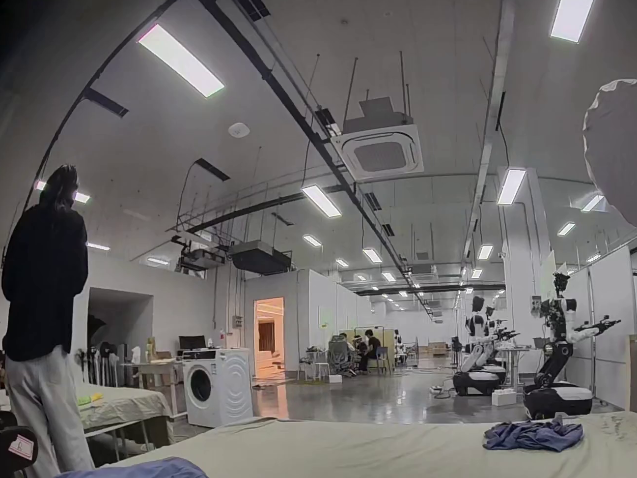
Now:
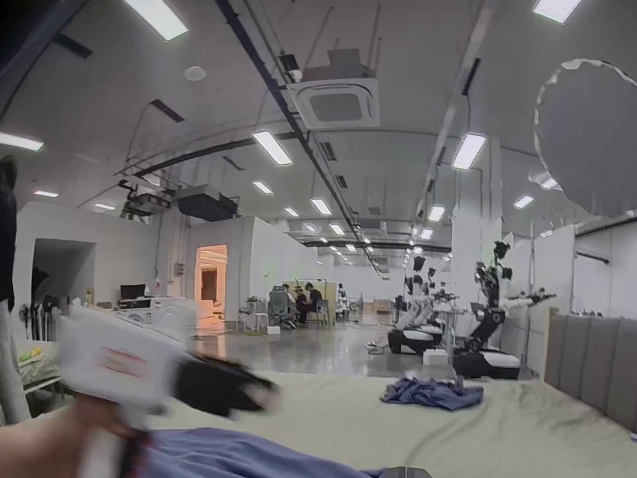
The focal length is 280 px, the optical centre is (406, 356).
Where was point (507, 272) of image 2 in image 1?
[570, 303]
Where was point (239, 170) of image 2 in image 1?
[288, 226]
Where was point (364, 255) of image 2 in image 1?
[416, 300]
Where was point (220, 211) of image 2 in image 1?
[274, 265]
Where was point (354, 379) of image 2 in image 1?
[445, 427]
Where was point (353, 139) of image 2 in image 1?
[396, 187]
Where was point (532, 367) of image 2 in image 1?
[601, 397]
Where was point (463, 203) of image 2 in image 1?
[511, 238]
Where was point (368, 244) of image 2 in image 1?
[419, 289]
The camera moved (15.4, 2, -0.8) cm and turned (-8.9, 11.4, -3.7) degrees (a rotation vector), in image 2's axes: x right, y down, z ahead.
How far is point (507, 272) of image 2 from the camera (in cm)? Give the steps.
Same point in image 1: (570, 303)
Lens distortion: too large to triangulate
Estimated depth ≈ 254.4 cm
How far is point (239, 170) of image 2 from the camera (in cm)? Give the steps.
Same point in image 1: (288, 226)
Lens distortion: too large to triangulate
Estimated depth ≈ 606.4 cm
